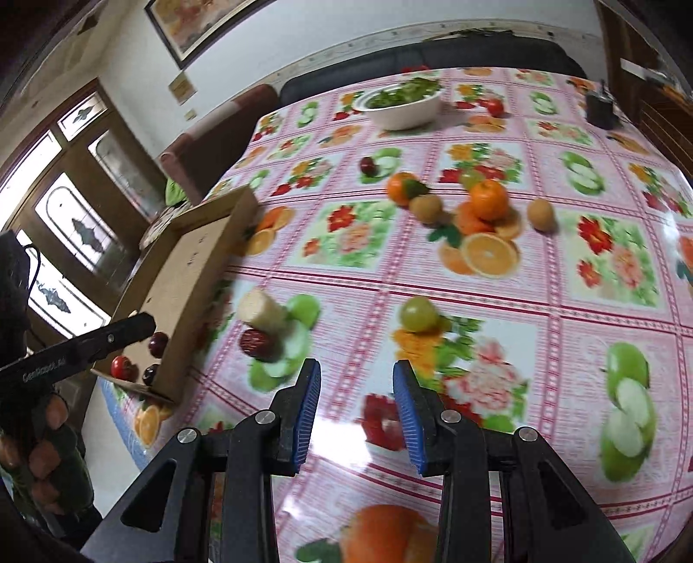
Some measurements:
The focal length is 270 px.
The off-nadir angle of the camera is 45°.
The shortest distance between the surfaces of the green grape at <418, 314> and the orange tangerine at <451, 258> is 4.0 cm.
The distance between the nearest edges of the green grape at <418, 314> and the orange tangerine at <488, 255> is 4.9 cm.
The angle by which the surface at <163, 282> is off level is 2°.
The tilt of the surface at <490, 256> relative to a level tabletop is 1°.
